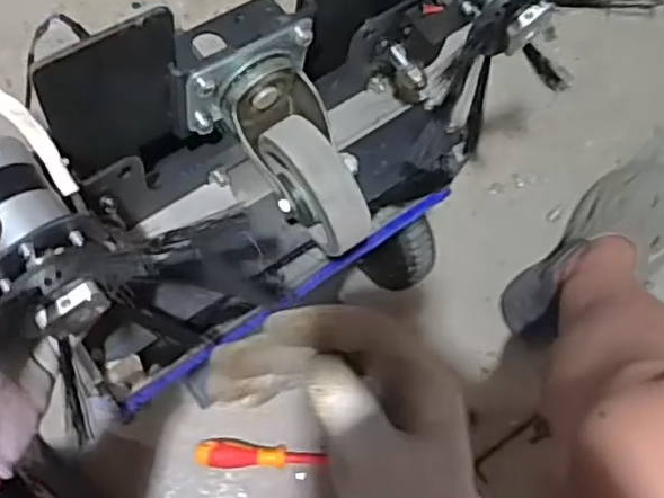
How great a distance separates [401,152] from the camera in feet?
1.950

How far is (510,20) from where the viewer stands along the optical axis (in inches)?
19.11

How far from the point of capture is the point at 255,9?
0.538 meters

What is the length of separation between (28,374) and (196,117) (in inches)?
7.89

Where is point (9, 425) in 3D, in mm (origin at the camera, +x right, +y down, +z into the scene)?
(-170, 92, 367)

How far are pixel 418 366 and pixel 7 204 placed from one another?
23.2 centimetres

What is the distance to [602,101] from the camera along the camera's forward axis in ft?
3.611

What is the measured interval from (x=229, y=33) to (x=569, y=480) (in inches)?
15.51

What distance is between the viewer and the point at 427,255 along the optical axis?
0.828 meters

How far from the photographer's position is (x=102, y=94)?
1.601 feet

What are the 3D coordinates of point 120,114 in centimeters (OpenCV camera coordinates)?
(-15.1, -9.5, 49.7)

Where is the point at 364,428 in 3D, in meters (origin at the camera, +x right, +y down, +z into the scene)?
(0.012, 0.075, 0.308)

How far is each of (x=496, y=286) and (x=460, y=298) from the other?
0.171ft

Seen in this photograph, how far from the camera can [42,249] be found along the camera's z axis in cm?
38.0

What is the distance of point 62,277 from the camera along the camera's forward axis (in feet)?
1.191

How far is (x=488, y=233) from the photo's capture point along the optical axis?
1.020 meters
